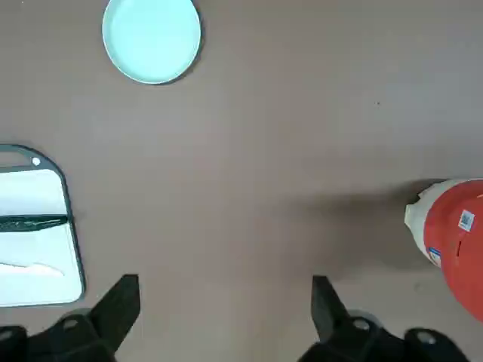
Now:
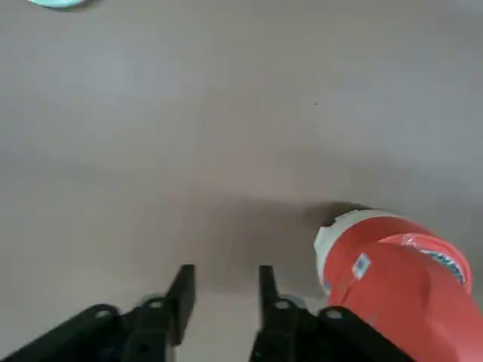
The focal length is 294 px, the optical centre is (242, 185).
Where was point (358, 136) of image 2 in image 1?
[422, 121]
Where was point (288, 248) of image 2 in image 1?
[381, 230]
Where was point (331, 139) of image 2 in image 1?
[399, 129]
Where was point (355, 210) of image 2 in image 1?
[436, 183]
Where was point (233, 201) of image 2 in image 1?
[325, 200]
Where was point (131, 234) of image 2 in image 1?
[245, 245]
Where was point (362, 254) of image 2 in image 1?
[464, 211]
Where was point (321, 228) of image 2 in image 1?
[408, 206]
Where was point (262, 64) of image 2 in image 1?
[327, 83]
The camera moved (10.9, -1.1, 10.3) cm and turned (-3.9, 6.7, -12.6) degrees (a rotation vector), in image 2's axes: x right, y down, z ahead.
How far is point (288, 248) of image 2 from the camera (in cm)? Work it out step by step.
Same point in image 1: (381, 230)
Lens distortion: small
Corrected for the turn = (381, 230) rotated by (3.9, -6.7, 12.6) degrees = (330, 232)
Parallax in x = 330 - 288 = 42 px
Pixels from centre = 330 - 242 = 88 px
Depth = (focal length * move right - pixels from centre * move ahead) / parallax = (294 * 10.9 - 88 * 10.3) / 42 = (3204.6 - 906.4) / 42 = 2298.2 / 42 = 54.7 cm
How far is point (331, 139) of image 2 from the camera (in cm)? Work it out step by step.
Same point in image 1: (399, 129)
Lens distortion: small
Corrected for the turn = (399, 129) rotated by (3.9, -6.7, 12.6) degrees = (369, 142)
Parallax in x = 369 - 331 = 38 px
Pixels from centre = 369 - 242 = 127 px
Depth = (focal length * move right - pixels from centre * move ahead) / parallax = (294 * 10.9 - 127 * 10.3) / 38 = (3204.6 - 1308.1) / 38 = 1896.5 / 38 = 49.9 cm
